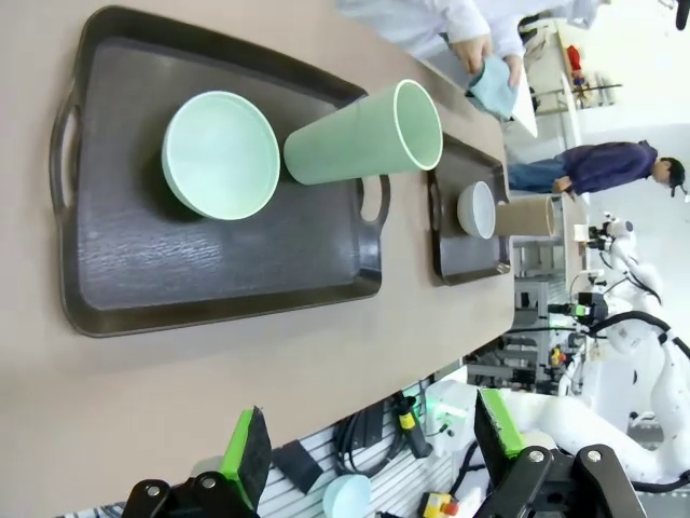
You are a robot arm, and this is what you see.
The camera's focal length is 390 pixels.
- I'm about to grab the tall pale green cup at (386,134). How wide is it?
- ~7.9 cm.
